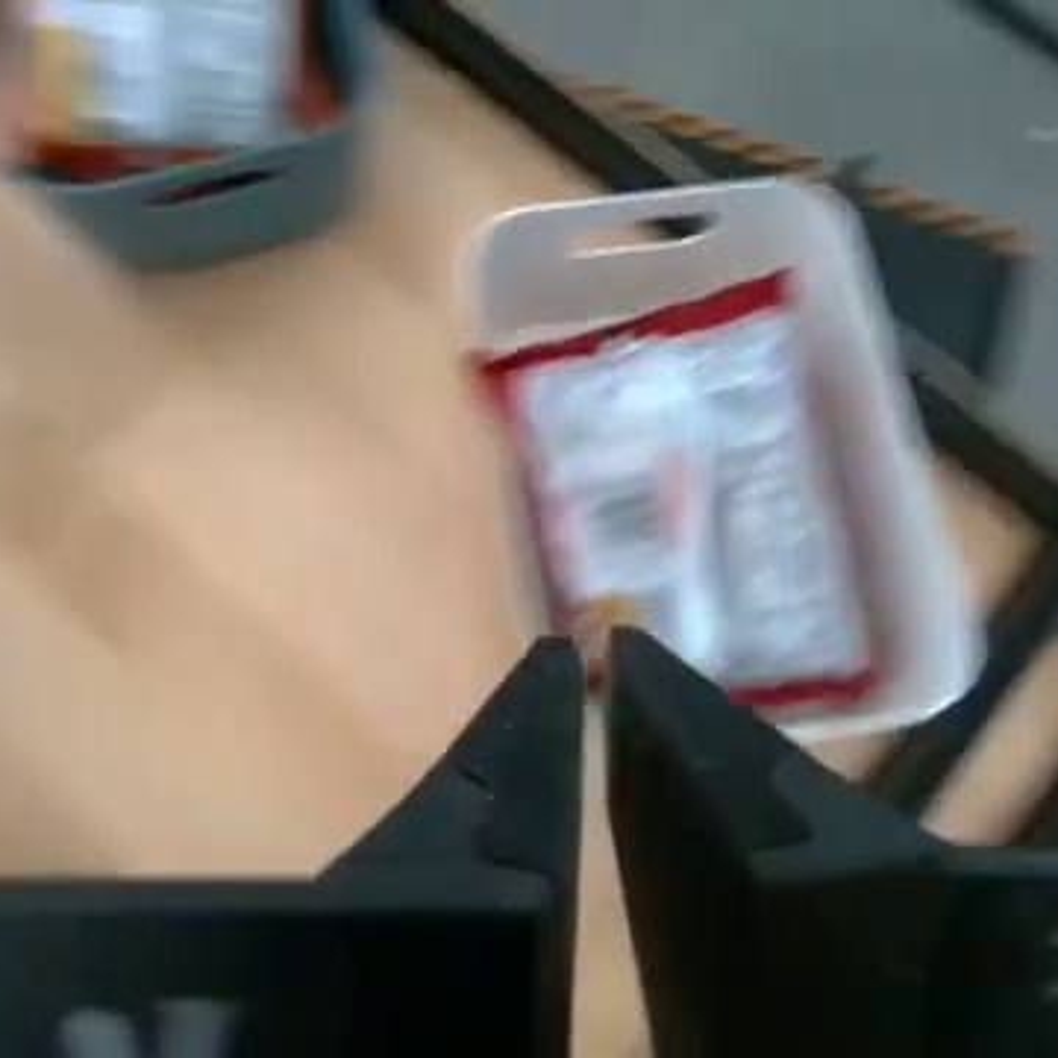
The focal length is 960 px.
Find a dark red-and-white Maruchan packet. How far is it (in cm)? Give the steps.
Pixel: (686, 518)
Edge pixels: (545, 565), (833, 482)
Size in pixels = sqrt((833 - 545)**2 + (565 - 482)**2) = 300 px
True size ~ 10.6 cm
Depth = focal length * true size / size in pixels = 960 * 10.6 / 300 = 33.9 cm
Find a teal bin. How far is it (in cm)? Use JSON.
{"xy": [274, 189], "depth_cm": 37.0}
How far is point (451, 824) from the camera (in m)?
0.07
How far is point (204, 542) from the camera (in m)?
0.38
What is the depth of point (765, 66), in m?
1.48
